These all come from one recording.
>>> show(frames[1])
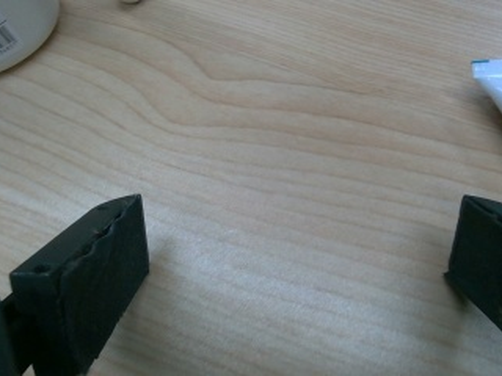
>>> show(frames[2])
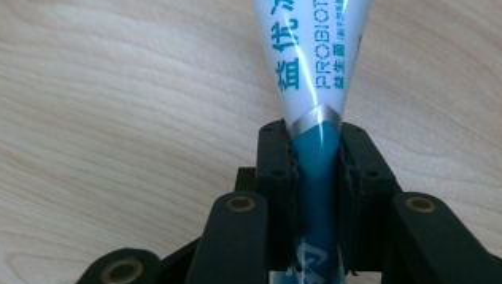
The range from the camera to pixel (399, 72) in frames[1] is 0.133 metres.
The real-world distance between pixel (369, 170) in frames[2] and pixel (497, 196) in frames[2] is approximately 0.127 metres.
